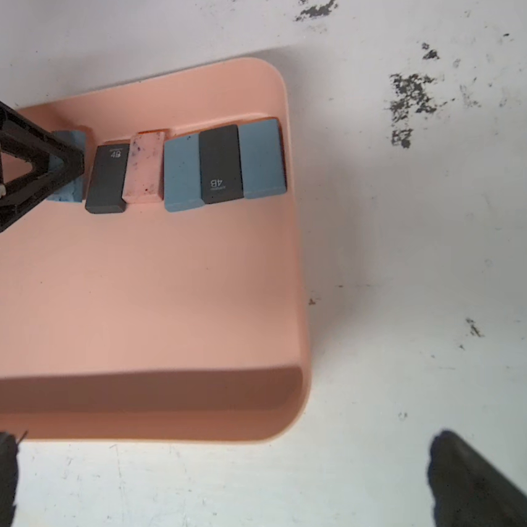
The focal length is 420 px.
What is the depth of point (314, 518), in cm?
19.6
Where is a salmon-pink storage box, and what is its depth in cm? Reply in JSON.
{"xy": [125, 325], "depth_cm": 25.0}
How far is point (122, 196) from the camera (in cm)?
26.7
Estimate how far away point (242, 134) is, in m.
0.258
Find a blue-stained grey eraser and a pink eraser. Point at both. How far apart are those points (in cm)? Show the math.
Blue-stained grey eraser: at (261, 152), depth ≈ 25.1 cm
Pink eraser: at (146, 155), depth ≈ 27.2 cm
Gap in the image plane ≈ 7.3 cm
Depth gap = 27.2 - 25.1 = 2.1 cm
Total distance = √(gap in the image plane² + depth gap²) = √(7.3² + 2.1²) = 7.6 cm
